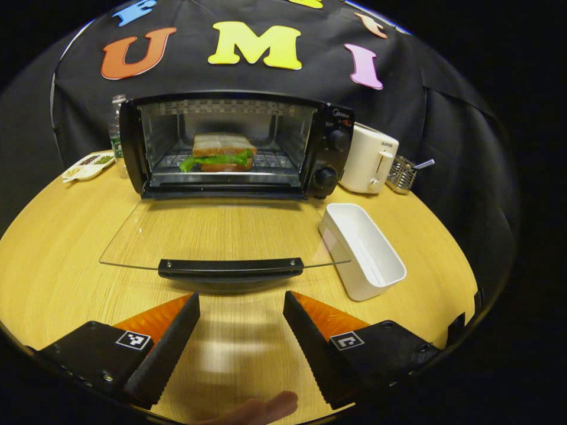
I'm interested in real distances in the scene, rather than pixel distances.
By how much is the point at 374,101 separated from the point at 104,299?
1.005m

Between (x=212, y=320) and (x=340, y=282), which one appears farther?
(x=340, y=282)

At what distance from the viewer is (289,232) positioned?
0.269 meters

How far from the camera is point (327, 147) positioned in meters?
0.261

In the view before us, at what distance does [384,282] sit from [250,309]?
177mm

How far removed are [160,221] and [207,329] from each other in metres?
0.186

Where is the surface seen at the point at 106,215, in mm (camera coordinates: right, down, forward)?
(-287, 4, 207)

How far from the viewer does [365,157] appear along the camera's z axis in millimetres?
344

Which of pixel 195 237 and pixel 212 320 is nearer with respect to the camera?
pixel 212 320

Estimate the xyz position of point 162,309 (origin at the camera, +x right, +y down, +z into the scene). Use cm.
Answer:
(-7.7, 7.5, 9.1)

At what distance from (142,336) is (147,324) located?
0.066 ft

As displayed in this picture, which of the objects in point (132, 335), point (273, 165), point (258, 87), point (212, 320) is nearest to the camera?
point (132, 335)

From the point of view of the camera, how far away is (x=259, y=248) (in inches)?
9.26

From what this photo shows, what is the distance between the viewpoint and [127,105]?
14.1cm

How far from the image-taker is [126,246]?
181 mm

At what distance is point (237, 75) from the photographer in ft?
1.539

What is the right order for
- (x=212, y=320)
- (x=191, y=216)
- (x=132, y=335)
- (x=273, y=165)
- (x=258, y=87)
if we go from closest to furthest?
1. (x=132, y=335)
2. (x=212, y=320)
3. (x=191, y=216)
4. (x=273, y=165)
5. (x=258, y=87)

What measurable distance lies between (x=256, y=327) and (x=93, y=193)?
40.9 centimetres

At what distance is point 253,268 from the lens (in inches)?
6.40

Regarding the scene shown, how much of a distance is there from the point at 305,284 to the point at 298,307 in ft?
0.309

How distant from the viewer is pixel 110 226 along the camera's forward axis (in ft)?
0.642

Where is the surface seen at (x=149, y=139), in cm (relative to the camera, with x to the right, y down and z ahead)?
(-19.8, -13.4, 21.6)

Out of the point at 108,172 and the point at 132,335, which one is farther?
the point at 108,172
